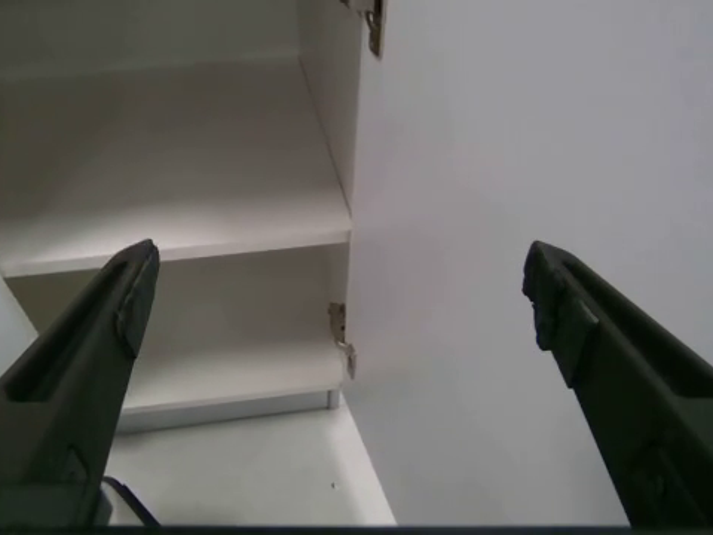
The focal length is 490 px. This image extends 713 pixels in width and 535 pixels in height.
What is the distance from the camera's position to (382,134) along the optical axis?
0.384m

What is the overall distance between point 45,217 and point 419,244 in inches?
16.48

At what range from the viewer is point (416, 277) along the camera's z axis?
378 millimetres

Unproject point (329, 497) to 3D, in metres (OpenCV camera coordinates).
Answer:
(-0.042, 0.336, 0.704)

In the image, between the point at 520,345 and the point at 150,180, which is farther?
the point at 150,180

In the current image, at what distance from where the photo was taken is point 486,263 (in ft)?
0.920

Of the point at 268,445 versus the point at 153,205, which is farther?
the point at 268,445

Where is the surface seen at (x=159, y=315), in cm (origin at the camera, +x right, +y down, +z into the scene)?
(-30.7, 7.5, 72.4)

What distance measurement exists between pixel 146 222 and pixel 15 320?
0.567 feet

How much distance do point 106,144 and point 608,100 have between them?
1.997 ft

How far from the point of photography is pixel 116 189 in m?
0.542

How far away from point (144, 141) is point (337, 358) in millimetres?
402

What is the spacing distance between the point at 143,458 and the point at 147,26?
68.1cm

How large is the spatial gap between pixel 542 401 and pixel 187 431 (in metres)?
0.649

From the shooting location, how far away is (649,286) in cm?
18.2

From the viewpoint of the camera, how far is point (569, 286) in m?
0.110

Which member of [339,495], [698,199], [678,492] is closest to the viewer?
[678,492]

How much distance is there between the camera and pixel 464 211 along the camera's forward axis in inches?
11.49

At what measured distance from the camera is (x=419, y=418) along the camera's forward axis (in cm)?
43.4

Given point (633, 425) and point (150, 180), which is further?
point (150, 180)

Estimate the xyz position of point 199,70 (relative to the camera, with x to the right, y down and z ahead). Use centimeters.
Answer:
(-25.3, -31.7, 75.4)

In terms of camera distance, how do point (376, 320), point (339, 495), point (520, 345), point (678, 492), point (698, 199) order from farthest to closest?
point (339, 495) > point (376, 320) > point (520, 345) > point (698, 199) > point (678, 492)

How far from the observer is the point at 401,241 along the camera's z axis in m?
0.392
